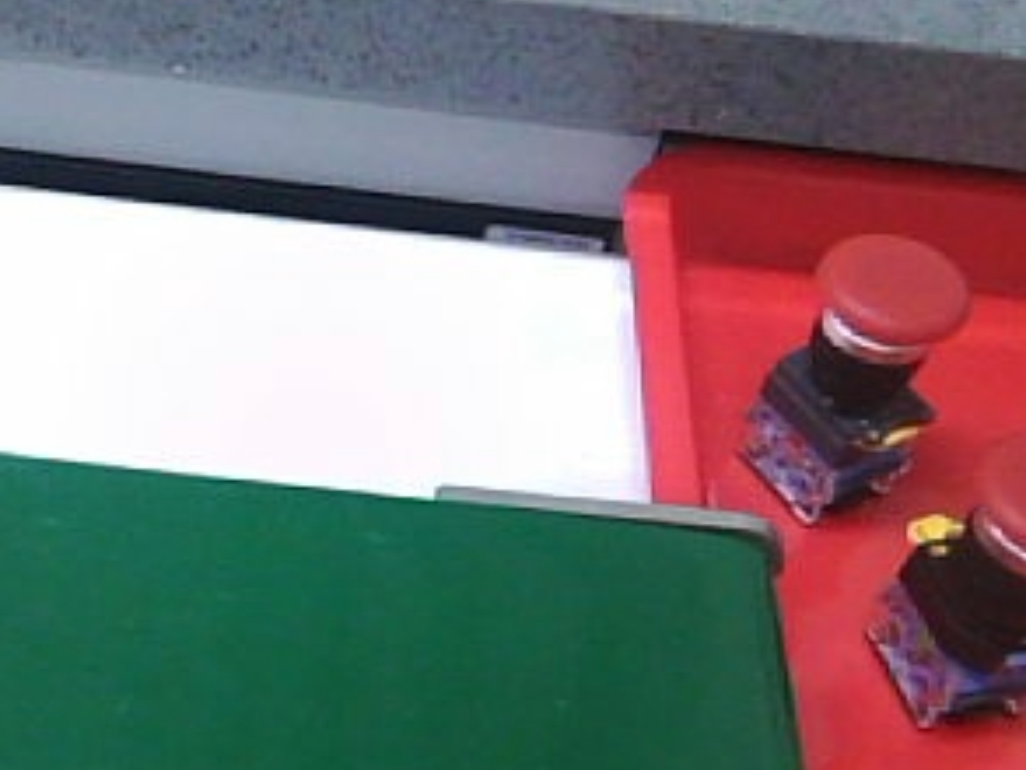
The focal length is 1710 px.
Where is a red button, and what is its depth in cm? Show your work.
Pixel: (884, 285)
Edges: (824, 292), (968, 292)
Size in pixels = 968 - 824 = 144 px
Physical size ~ 3.6 cm
Depth = focal length * physical size / size in pixels = 1710 * 3.6 / 144 = 42.8 cm
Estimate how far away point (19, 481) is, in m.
0.381
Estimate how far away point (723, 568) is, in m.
0.378
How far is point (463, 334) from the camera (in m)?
0.524
